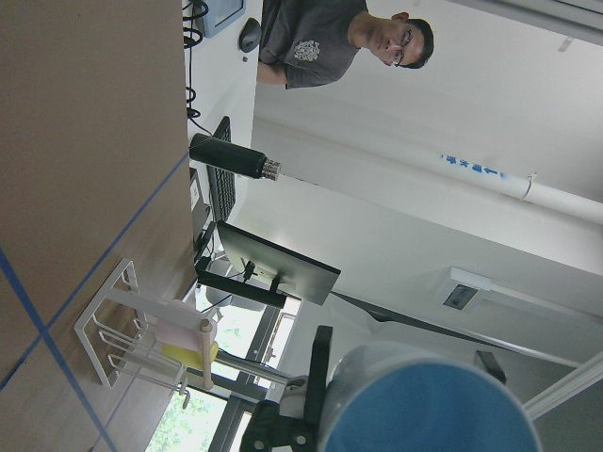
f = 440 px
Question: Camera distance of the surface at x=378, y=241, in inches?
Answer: 103.8 inches

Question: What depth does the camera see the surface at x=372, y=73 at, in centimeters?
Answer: 263.0 centimeters

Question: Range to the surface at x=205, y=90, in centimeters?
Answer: 107.5 centimeters

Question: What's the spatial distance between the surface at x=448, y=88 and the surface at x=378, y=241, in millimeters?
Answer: 986 millimeters

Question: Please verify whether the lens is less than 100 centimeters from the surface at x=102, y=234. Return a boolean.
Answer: True

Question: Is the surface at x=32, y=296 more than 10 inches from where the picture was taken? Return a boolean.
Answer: True

